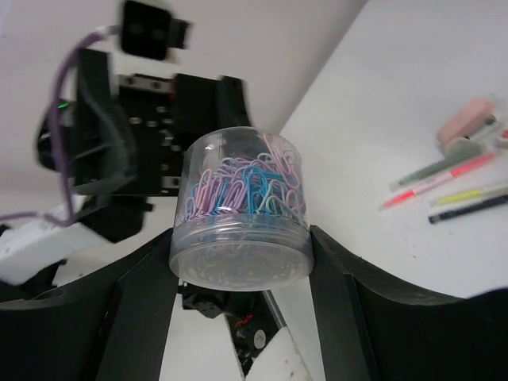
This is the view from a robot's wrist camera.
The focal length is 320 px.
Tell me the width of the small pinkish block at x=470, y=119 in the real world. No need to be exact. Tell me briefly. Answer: Just about 1 in.
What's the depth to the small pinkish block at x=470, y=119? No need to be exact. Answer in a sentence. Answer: The camera is 13 in from the small pinkish block at x=470, y=119.
